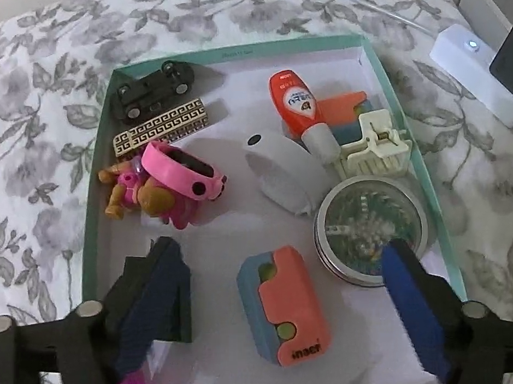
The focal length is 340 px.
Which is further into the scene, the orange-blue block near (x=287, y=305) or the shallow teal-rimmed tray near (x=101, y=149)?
shallow teal-rimmed tray
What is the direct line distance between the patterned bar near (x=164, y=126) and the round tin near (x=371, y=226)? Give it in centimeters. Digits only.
16.5
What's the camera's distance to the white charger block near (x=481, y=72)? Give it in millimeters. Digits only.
264
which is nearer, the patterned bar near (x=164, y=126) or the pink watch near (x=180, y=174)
pink watch
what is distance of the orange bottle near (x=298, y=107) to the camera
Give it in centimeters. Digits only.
21.8
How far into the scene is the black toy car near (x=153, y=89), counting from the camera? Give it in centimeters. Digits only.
25.5
